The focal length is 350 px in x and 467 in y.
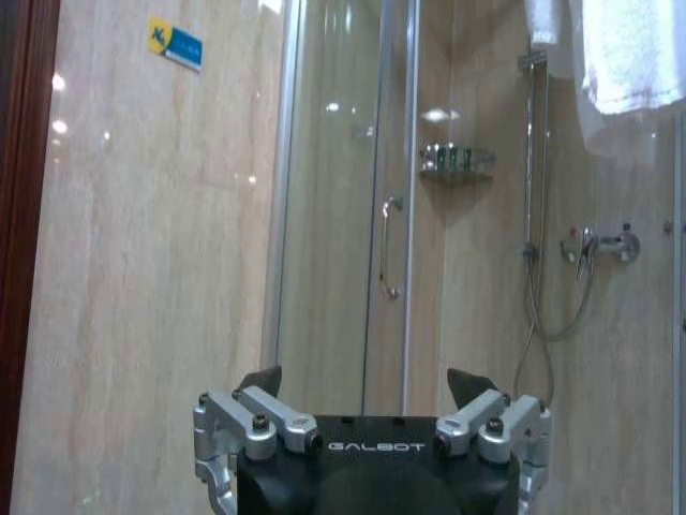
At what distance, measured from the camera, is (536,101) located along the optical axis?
4.306 ft

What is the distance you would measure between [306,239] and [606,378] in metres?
1.000

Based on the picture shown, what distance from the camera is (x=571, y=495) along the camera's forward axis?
1.130 m

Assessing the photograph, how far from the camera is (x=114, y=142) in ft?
2.521

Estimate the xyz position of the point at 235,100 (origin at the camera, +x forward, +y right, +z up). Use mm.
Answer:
(949, -310, 323)

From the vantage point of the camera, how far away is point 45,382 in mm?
692

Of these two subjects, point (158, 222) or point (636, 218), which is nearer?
point (158, 222)

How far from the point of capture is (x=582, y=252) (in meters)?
1.165

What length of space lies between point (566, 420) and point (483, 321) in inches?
14.85

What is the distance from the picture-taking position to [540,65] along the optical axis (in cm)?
130.4

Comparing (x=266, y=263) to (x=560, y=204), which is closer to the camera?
(x=266, y=263)

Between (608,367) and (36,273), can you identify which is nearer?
(36,273)

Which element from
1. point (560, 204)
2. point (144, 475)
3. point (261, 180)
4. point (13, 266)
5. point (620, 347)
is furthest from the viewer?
point (560, 204)

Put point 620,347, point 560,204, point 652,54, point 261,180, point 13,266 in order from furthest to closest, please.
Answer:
point 560,204 → point 620,347 → point 261,180 → point 13,266 → point 652,54

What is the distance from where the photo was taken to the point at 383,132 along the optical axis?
2.448 feet

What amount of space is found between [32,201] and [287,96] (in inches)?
24.71

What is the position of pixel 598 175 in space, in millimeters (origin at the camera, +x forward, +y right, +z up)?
(1162, 835, 208)

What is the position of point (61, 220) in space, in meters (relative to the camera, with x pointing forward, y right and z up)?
(0.709, -0.591, 0.058)

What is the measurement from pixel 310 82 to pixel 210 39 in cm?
30.1

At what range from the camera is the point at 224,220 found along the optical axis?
92.7 cm

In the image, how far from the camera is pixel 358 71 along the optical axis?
0.782m

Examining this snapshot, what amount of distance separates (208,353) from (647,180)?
4.404ft

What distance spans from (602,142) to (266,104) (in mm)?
814
